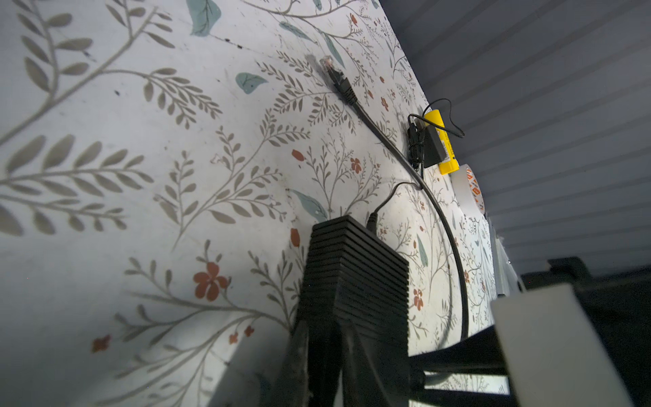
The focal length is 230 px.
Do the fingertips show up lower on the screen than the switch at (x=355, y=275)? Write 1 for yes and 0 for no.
1.
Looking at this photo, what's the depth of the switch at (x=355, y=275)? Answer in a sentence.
Relative to the camera, the switch at (x=355, y=275) sits at a depth of 11.2 cm.
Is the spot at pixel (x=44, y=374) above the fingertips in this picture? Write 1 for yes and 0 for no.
0.
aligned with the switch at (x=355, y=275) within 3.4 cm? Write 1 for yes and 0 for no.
1
